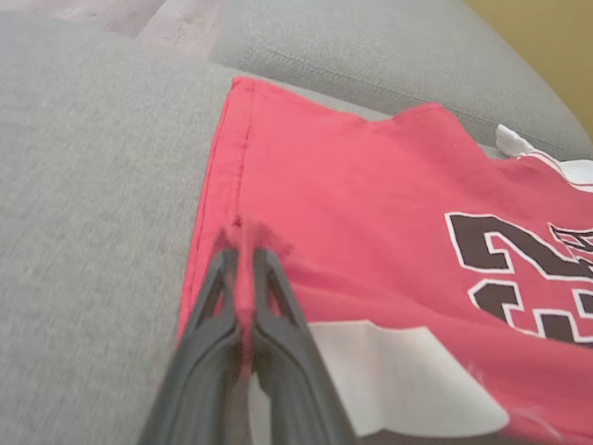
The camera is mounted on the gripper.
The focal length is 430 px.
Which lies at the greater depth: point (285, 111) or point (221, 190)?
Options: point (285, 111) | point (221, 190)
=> point (285, 111)
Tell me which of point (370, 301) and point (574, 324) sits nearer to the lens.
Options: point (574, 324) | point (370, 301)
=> point (370, 301)
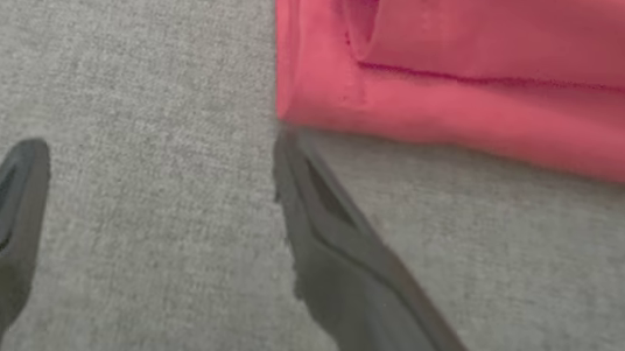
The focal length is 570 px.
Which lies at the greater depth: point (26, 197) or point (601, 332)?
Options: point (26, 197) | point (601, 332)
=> point (601, 332)
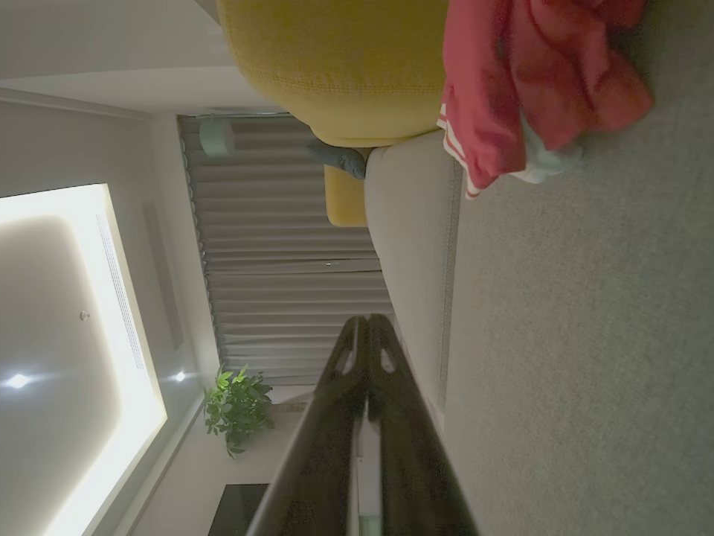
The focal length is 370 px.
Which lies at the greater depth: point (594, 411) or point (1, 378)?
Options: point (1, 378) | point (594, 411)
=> point (1, 378)
